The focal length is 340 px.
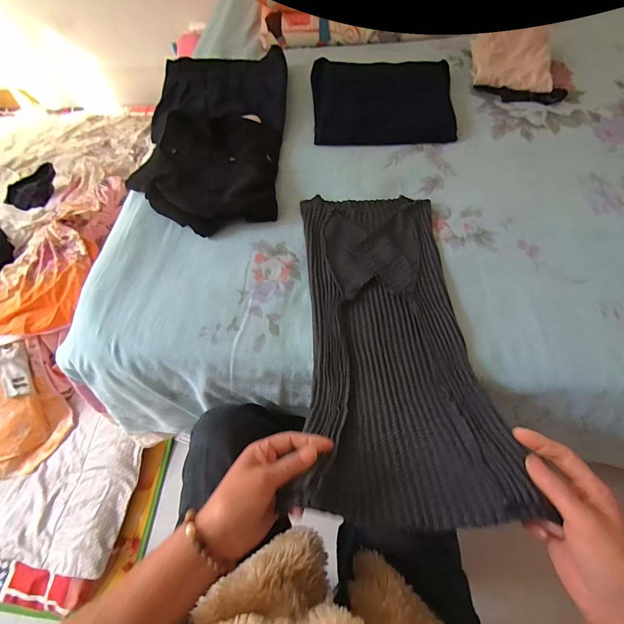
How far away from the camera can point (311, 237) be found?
61.8 cm

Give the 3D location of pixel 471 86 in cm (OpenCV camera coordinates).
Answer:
(36.9, -52.3, 79.1)

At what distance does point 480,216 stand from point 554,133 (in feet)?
0.941

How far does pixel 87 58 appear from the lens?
155.3cm

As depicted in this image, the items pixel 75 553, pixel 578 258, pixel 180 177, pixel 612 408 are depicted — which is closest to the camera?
pixel 612 408

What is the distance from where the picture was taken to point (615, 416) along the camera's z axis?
18.76 inches

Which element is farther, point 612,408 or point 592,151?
point 592,151

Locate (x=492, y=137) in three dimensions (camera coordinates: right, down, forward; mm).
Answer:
(384, -369, 723)

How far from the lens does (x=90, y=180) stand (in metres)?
1.253

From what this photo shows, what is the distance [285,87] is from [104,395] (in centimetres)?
77.5

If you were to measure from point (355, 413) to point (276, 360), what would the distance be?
0.468 feet

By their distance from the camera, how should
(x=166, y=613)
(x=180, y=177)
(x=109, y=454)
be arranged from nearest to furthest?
(x=166, y=613)
(x=180, y=177)
(x=109, y=454)

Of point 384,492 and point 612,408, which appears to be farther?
point 612,408

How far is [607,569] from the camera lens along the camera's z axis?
26.2cm

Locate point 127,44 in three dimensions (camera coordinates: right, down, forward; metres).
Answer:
(-0.869, -1.264, 1.611)

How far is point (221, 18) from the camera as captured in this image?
973 millimetres

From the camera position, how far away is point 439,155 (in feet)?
2.361

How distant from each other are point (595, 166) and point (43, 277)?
1358 mm

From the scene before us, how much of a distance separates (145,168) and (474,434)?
72.5 centimetres

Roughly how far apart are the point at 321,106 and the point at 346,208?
0.987 feet

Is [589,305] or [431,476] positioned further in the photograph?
[589,305]

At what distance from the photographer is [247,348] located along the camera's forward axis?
20.59 inches

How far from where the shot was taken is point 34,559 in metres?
0.800
